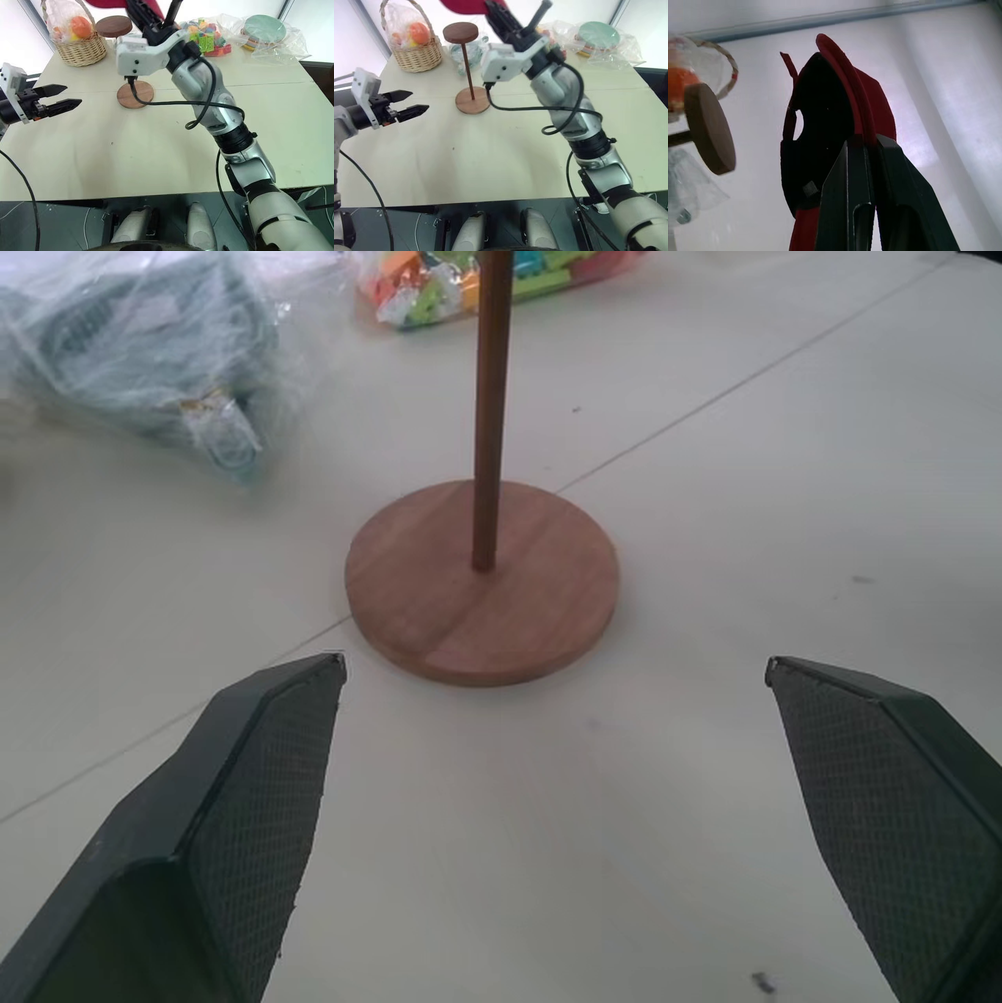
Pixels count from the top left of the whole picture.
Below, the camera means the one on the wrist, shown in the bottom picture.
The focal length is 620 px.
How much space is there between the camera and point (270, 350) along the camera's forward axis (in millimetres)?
426

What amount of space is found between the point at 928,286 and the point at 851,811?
28.68 inches

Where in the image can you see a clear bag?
(142, 329)

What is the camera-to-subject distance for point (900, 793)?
0.228 ft

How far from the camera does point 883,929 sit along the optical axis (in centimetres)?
7.3

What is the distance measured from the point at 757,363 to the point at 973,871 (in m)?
0.511

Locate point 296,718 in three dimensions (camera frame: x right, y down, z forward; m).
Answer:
(-0.027, 0.012, 0.082)

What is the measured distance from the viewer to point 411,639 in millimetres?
296

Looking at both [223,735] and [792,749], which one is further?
[792,749]

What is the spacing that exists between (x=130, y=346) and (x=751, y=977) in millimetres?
469

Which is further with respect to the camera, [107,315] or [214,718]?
[107,315]

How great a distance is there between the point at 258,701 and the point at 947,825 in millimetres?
76

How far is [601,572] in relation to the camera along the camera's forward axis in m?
0.325

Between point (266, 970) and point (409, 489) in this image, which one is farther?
point (409, 489)

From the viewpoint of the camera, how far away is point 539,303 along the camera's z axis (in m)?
0.553

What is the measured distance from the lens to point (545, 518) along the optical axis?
0.351m

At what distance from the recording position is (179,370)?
0.386 metres

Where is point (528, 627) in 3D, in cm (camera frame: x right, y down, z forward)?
(1.3, 0.0, 30.1)
